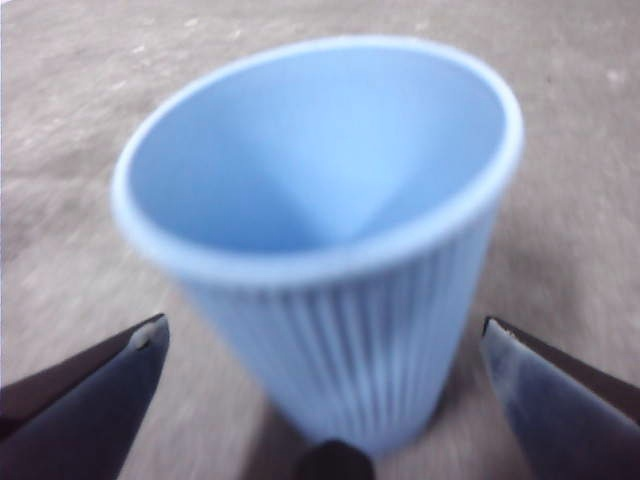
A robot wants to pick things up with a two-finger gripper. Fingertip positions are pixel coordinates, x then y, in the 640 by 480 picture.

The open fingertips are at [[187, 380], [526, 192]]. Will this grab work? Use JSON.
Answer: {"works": true}

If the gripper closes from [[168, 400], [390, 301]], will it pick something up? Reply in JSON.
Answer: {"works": false, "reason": "finger_hits_object"}

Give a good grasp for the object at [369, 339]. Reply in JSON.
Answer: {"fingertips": [[156, 269], [520, 195]]}

